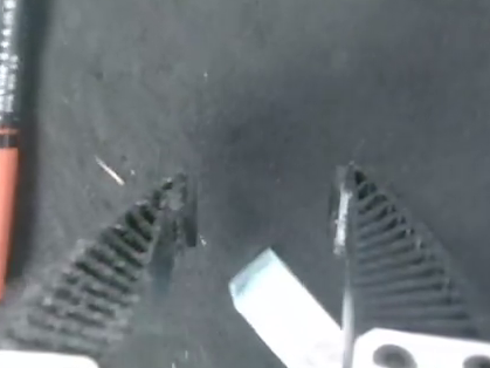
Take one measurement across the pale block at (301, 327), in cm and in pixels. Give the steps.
Actual size ≈ 1.8 cm
Opposite edges: (273, 352), (323, 309)
Size in the image = √((323 − 273)² + (352 − 309)²) = 66 px
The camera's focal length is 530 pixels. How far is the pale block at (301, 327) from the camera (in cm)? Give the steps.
Distance from the camera = focal length × actual size ÷ size in the image = 530 × 1.8 ÷ 66 = 14.5 cm
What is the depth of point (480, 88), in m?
0.147
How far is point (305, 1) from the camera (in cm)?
14.2
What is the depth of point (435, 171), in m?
0.148
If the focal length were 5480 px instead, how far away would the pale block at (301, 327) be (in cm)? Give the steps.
Distance from the camera = focal length × actual size ÷ size in the image = 5480 × 1.8 ÷ 66 = 149.5 cm
